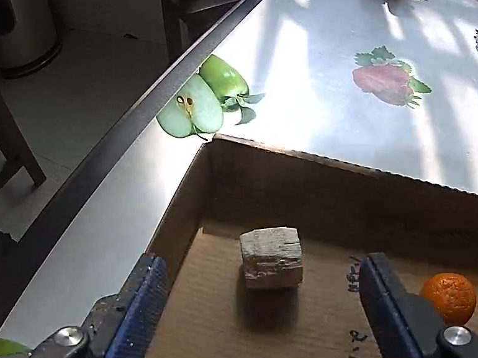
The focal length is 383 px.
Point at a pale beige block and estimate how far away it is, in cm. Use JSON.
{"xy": [270, 260], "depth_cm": 18.1}
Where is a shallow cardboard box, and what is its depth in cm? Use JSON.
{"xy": [358, 176], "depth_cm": 21.4}
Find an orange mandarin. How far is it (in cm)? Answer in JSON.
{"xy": [450, 297], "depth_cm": 17.3}
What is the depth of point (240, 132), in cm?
28.1
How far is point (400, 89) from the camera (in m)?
0.327
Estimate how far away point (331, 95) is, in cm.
31.7
